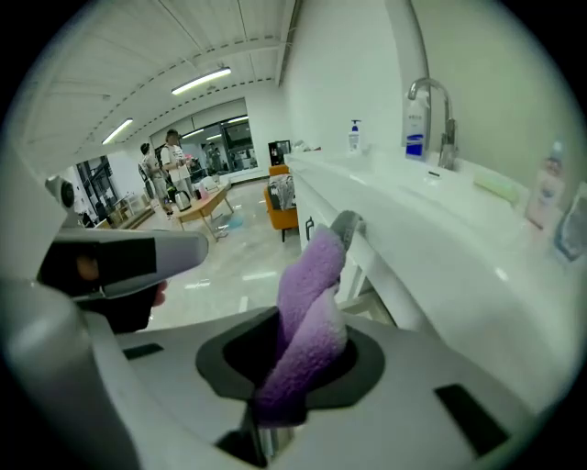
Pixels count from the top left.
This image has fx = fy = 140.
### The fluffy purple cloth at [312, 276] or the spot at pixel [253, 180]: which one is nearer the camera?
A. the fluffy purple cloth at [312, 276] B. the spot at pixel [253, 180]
A

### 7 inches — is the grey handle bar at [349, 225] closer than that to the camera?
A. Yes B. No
A

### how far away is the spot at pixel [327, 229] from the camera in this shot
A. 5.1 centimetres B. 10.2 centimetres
B

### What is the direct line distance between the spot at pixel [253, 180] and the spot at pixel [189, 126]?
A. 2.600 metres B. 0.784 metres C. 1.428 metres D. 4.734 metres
A

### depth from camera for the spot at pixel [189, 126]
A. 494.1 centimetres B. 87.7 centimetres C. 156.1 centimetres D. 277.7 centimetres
D

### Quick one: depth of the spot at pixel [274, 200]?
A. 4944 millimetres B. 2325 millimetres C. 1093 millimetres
C

